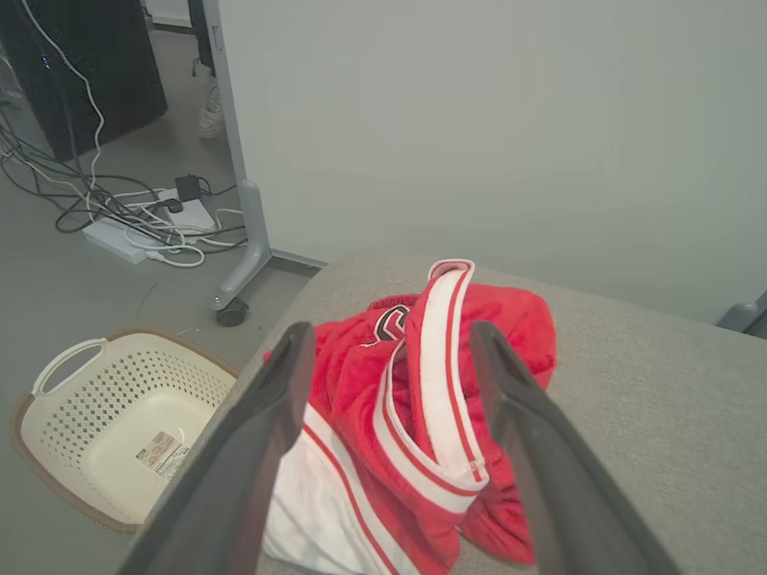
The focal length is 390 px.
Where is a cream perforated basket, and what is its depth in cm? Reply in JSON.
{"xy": [119, 415], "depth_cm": 65.6}
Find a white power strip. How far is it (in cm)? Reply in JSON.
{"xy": [119, 237], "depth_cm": 101.6}
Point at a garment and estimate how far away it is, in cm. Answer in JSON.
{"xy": [439, 375], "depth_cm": 21.6}
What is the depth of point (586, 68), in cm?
50.4
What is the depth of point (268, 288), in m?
0.918
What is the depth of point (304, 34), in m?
0.567
